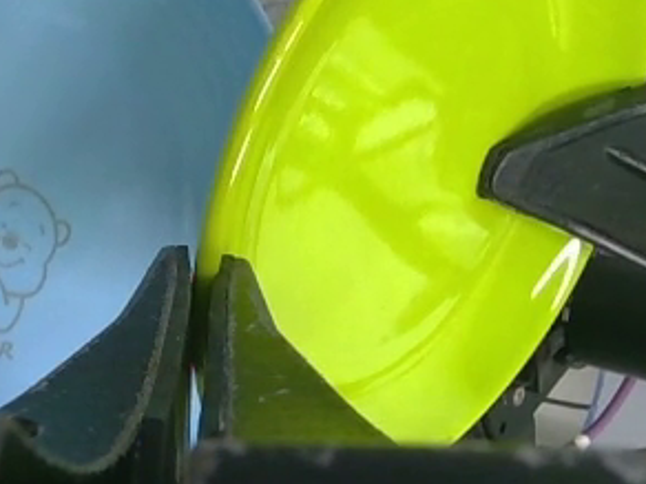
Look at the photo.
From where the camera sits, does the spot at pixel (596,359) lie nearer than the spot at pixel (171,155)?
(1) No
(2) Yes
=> 1
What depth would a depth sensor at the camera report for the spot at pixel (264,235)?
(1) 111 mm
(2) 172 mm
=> 2
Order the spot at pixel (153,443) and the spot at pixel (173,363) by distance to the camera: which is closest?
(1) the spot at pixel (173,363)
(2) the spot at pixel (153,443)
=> 2
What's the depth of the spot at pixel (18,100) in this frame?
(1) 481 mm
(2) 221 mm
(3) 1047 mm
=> 2
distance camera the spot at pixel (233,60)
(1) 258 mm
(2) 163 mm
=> 1
